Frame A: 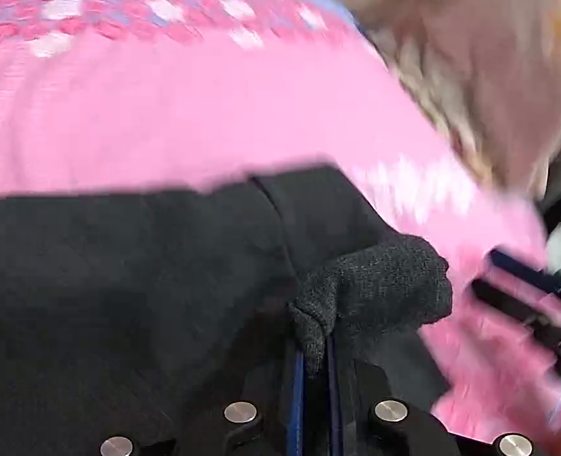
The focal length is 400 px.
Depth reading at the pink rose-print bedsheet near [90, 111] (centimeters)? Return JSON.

{"value_cm": 23.6}

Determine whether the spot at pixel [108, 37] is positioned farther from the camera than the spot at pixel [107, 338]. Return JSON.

{"value": true}

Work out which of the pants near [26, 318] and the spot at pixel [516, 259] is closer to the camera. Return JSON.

{"value": "pants near [26, 318]"}

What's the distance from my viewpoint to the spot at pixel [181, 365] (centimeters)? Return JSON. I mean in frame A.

{"value_cm": 15.0}

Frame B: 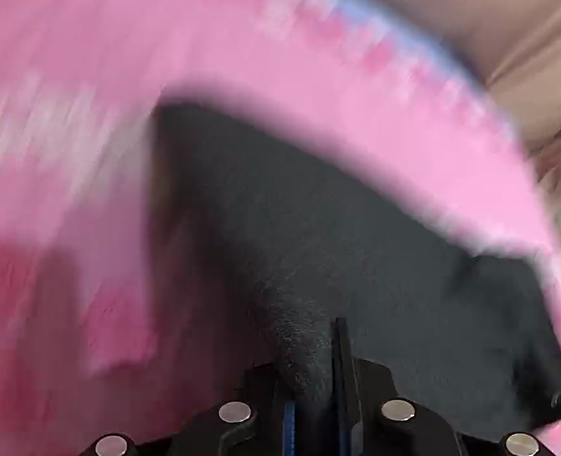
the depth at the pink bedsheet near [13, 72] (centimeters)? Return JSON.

{"value_cm": 16.5}

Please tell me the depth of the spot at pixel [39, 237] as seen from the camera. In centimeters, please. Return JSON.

{"value_cm": 14.4}

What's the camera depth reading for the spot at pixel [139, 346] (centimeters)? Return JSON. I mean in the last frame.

{"value_cm": 15.1}

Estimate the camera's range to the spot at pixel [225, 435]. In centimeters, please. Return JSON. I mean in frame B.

{"value_cm": 6.9}

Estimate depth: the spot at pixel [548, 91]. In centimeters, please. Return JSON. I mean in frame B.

{"value_cm": 60.0}

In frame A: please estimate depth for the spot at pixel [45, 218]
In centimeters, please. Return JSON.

{"value_cm": 15.3}

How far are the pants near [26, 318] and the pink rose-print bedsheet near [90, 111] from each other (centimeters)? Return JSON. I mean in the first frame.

{"value_cm": 15.5}

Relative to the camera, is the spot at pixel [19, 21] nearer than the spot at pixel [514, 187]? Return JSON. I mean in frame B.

{"value": true}

